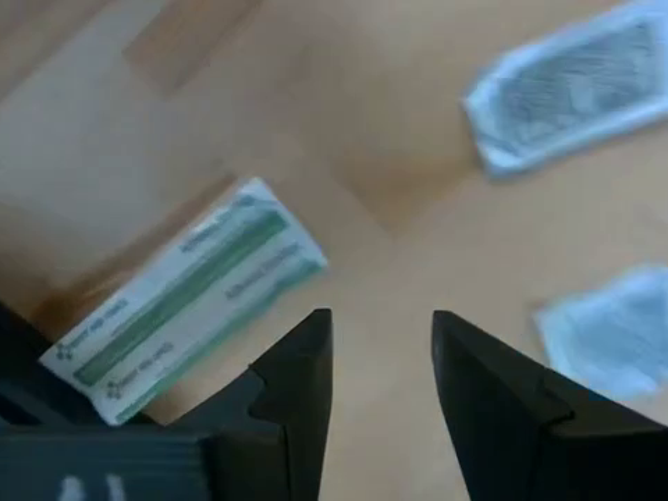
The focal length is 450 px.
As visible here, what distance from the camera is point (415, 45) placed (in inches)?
4.70

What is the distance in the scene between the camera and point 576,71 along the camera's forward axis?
4.81 inches

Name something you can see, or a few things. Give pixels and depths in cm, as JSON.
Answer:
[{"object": "narrow green-white strip", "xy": [184, 298], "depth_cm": 14.1}]

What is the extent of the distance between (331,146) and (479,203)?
0.156 ft

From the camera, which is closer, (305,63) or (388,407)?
(305,63)

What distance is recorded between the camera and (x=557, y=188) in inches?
5.28

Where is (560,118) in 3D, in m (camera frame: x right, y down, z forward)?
(0.065, -0.038, 0.126)

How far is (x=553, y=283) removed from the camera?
14.5 cm

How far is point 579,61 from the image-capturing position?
0.398 ft

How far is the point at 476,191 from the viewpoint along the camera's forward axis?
13.4 cm

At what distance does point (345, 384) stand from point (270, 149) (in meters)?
0.083

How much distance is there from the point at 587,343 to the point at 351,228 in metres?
0.094

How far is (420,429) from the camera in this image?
164 mm

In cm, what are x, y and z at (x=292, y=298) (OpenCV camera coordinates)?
(-1.3, 1.5, 14.4)

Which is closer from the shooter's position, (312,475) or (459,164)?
(312,475)

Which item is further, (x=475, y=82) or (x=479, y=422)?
(x=475, y=82)

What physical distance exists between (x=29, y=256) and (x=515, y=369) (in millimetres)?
137

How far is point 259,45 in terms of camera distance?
0.118m
